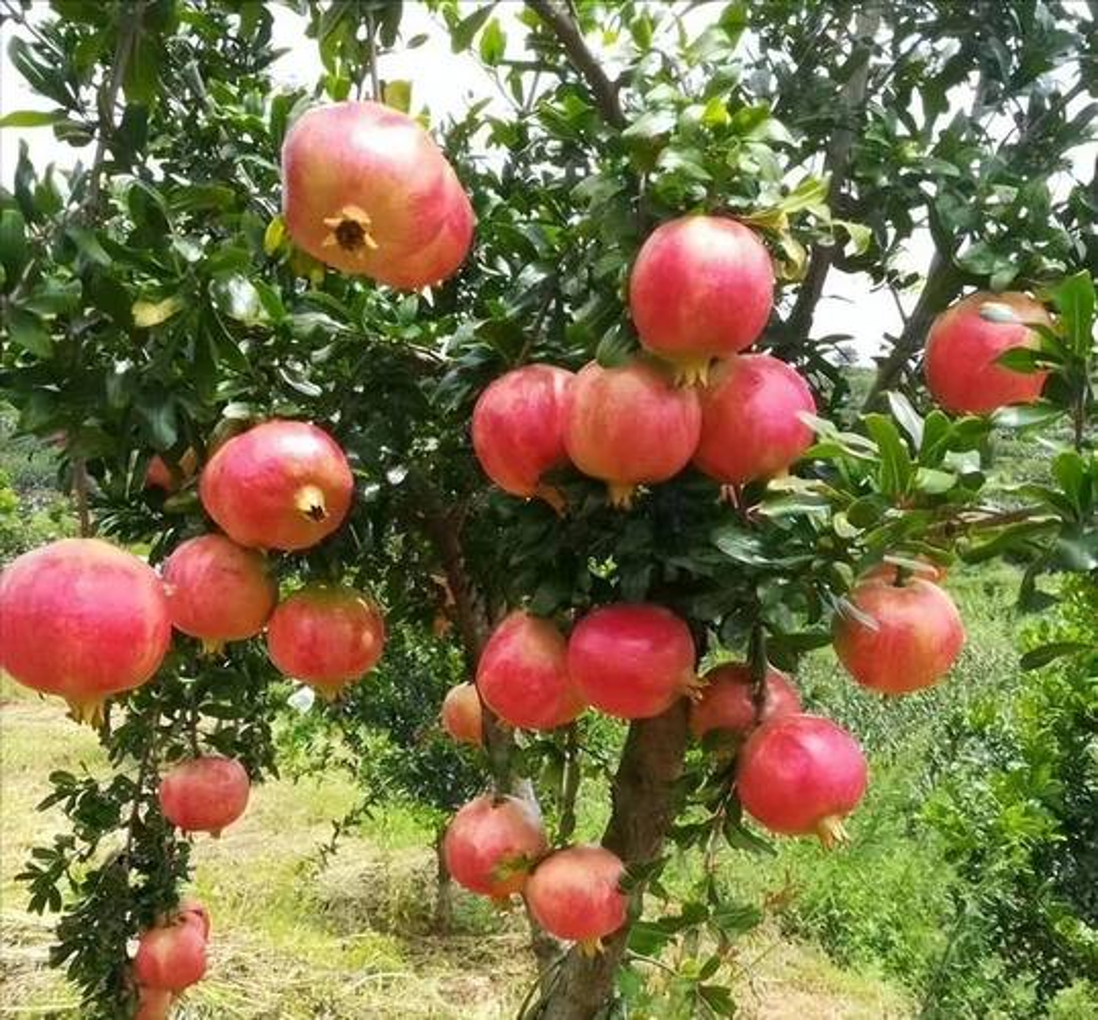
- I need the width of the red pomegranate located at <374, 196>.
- Looks like 10.5 centimetres.
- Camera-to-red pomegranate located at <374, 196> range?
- I'd say 85.4 centimetres.
